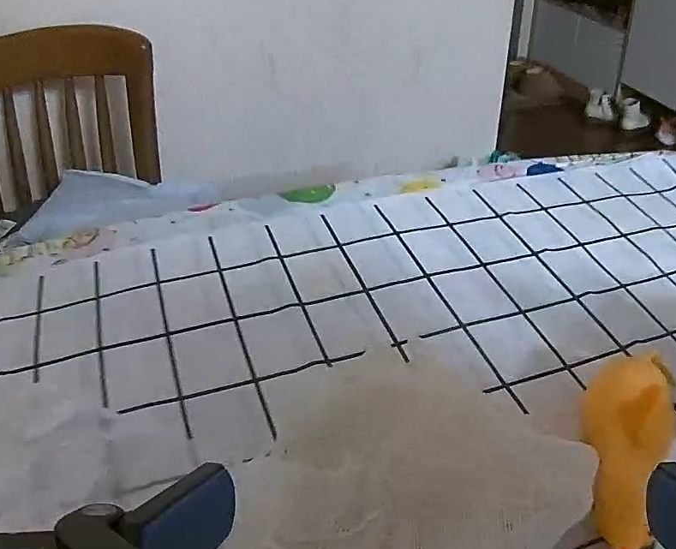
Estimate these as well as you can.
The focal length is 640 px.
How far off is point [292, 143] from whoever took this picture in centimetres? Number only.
120

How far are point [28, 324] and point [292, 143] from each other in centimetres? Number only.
90

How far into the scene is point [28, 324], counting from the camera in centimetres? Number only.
35

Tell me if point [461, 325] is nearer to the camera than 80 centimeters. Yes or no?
Yes.

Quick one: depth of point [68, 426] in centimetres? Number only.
29

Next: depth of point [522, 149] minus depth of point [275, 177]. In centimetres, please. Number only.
105

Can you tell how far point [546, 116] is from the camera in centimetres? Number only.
254

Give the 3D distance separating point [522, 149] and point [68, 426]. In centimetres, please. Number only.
222

